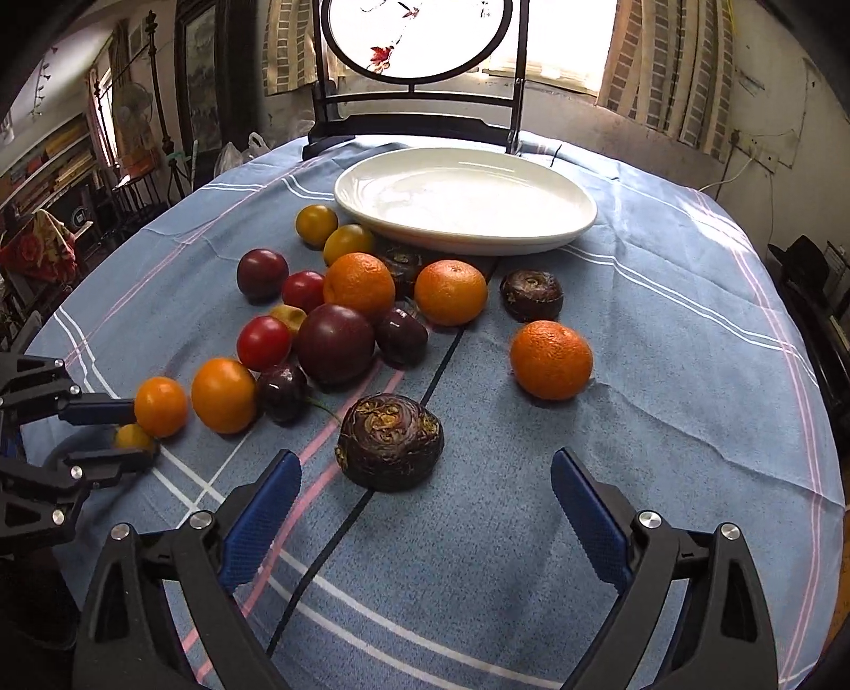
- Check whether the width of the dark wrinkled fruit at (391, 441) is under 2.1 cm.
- Nope.
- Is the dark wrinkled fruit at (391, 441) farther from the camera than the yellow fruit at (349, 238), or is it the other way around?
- The yellow fruit is deeper.
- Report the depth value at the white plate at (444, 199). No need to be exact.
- 31 cm.
